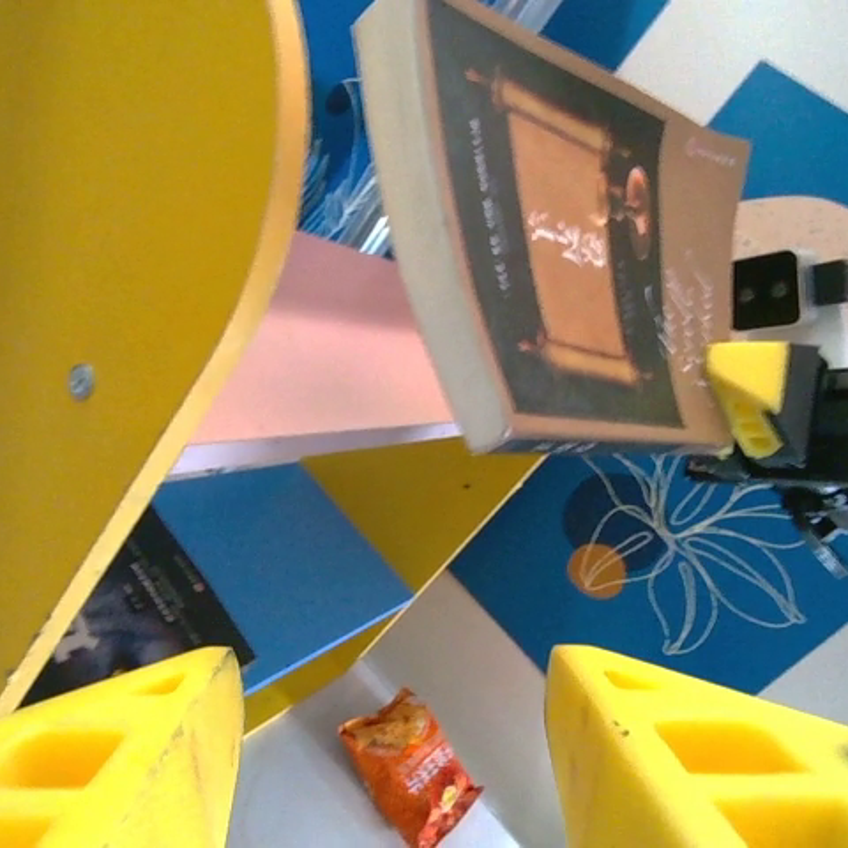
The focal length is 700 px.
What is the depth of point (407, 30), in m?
0.21
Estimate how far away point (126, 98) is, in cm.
19.6
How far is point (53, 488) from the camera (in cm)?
21.9
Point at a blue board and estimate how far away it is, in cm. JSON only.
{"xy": [294, 573], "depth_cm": 62.8}
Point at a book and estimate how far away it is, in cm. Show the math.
Pixel: (560, 207)
Edges: (551, 45), (551, 451)
Size in pixels = 451 − 45 = 406 px
Physical size ≈ 14.8 cm
Distance from the camera = focal length × physical size / size in pixels = 700 × 14.8 / 406 = 25.5 cm
